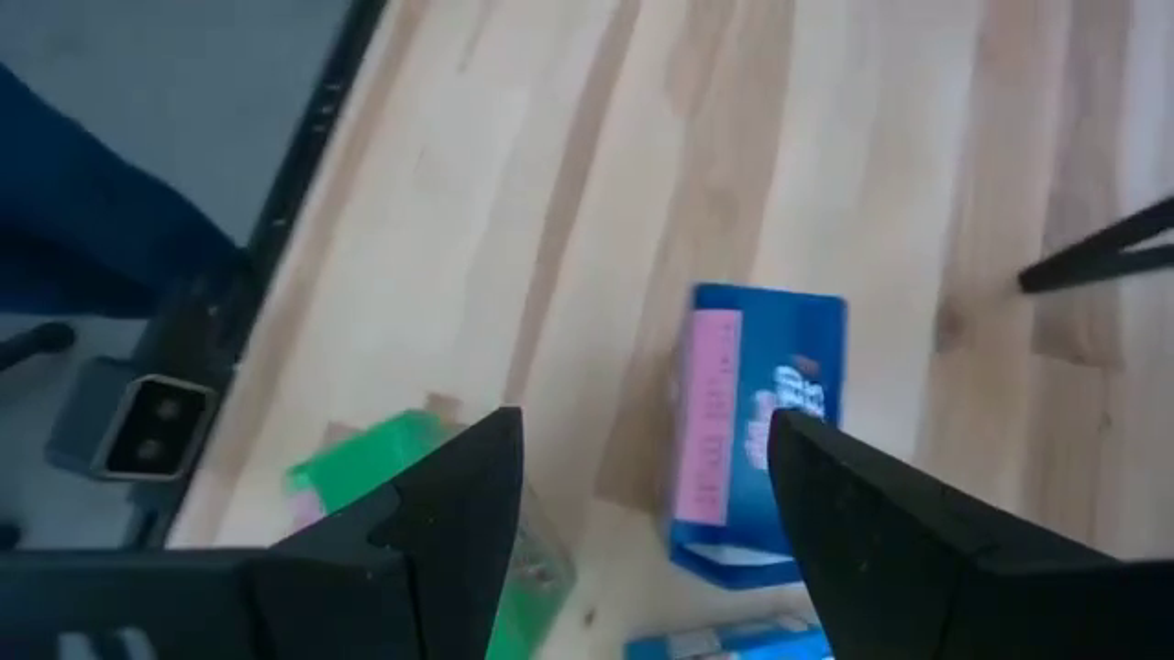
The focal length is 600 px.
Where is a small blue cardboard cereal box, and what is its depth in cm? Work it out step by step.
Location: (764, 336)
Opposite edges: (746, 587), (767, 291)
Size in the image = √((767 - 746)² + (587 - 291)²) = 297 px
True size ≈ 7.4 cm
Distance from the camera = focal length · true size / size in the image = 600 · 7.4 / 297 = 14.9 cm
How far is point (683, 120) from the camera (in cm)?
30.9
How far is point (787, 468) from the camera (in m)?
0.098
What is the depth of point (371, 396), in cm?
28.5
